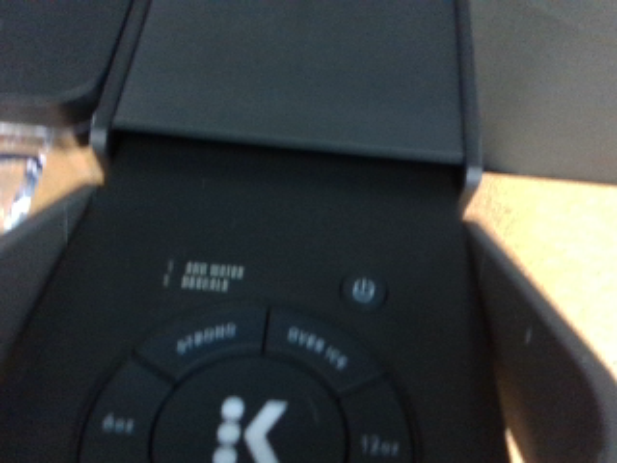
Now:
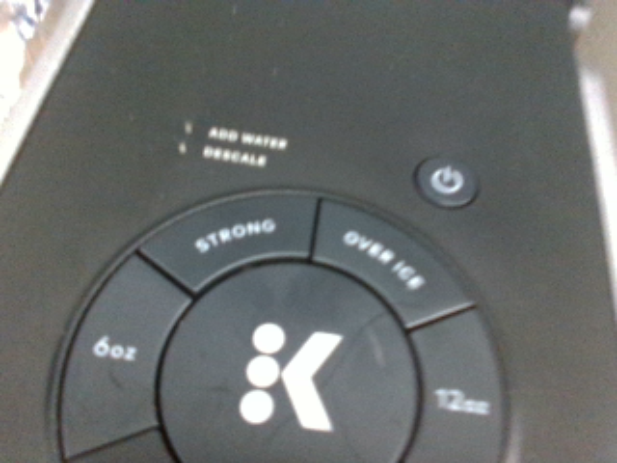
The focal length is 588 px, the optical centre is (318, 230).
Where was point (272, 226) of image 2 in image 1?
[234, 327]
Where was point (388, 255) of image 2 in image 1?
[321, 342]
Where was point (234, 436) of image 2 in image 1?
out of view
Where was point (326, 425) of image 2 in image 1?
out of view
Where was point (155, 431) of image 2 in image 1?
out of view
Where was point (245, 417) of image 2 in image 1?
out of view
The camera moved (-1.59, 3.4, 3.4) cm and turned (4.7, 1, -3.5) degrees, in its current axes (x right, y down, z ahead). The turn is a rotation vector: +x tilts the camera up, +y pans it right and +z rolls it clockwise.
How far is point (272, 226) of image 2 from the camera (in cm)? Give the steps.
In image 1: (234, 327)
Lens distortion: small
Corrected for the turn = (234, 327) rotated by (-4.7, -1, 3.5) degrees = (215, 372)
Parallax in y = 372 - 226 = 146 px
Pixels from centre = 372 - 230 = 142 px
Depth = (focal length * move down - pixels from centre * move ahead) / parallax = (588 * 3.4 - 142 * 3.4) / 146 = (1999.2 - 482.8) / 146 = 1516.4 / 146 = 10.4 cm
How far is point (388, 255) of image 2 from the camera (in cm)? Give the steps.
In image 1: (321, 342)
Lens distortion: small
Corrected for the turn = (321, 342) rotated by (-4.7, -1, 3.5) degrees = (302, 393)
Parallax in y = 393 - 255 = 138 px
Pixels from centre = 393 - 230 = 163 px
Depth = (focal length * move down - pixels from centre * move ahead) / parallax = (588 * 3.4 - 163 * 3.4) / 138 = (1999.2 - 554.2) / 138 = 1445 / 138 = 10.5 cm
